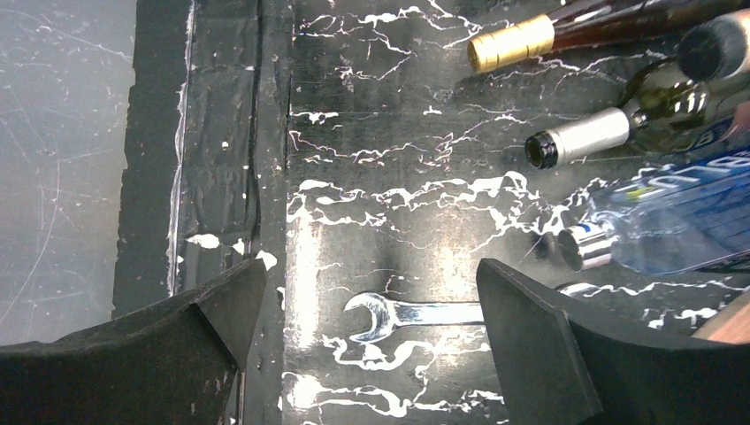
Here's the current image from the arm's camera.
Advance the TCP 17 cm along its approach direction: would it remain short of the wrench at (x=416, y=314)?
nope
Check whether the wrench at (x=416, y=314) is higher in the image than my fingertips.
nope
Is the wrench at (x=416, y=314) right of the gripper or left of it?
right
